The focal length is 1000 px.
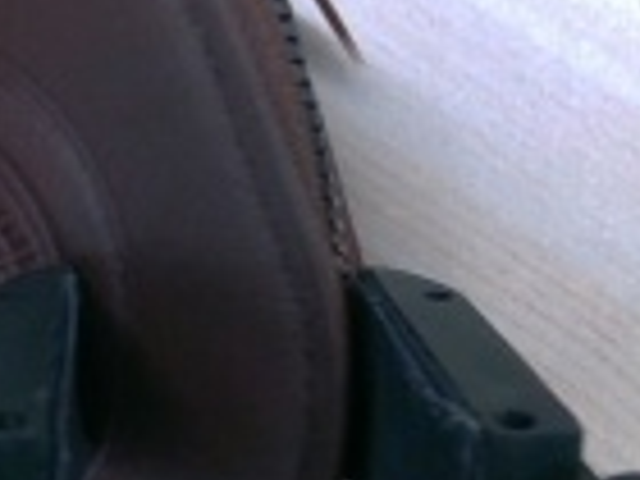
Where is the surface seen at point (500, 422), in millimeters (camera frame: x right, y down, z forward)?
(13, 14, 78)

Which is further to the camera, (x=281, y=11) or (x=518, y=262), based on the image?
(x=518, y=262)

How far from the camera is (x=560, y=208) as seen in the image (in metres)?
0.148

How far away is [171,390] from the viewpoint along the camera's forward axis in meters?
0.102

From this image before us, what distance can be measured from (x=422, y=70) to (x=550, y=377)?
48 mm

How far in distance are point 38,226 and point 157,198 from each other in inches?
0.58

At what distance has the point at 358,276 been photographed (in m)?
0.107

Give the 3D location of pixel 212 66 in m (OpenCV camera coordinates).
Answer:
(-0.012, -0.019, 0.112)

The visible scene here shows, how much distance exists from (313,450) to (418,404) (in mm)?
17

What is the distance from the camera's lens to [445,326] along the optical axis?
0.306 ft

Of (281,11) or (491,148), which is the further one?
(491,148)

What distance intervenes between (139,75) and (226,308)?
3.5cm

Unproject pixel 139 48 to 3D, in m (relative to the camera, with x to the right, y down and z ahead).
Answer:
(-0.021, -0.022, 0.115)

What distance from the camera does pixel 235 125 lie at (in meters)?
0.104

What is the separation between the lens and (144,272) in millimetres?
99

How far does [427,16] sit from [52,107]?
0.182 feet

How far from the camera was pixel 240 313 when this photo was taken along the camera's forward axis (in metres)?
0.097

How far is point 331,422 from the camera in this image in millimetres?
98

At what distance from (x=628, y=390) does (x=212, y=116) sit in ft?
0.254

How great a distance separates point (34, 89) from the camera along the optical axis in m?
0.119
